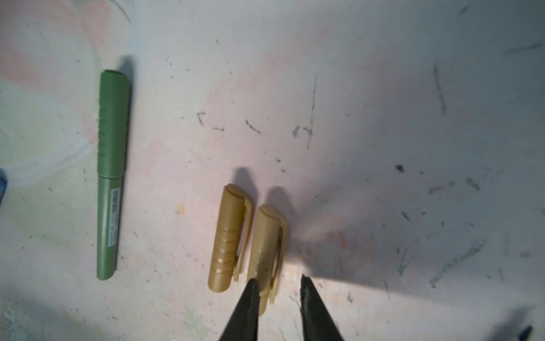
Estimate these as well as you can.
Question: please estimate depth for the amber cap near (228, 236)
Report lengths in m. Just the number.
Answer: 0.102

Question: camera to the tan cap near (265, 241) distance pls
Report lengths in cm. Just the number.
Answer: 9.6

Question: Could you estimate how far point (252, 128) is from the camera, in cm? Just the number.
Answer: 9.8

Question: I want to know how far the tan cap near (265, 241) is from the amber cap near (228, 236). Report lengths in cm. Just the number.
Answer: 2.1

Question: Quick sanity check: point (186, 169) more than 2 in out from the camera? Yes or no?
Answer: yes

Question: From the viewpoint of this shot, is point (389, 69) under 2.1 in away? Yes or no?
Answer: no

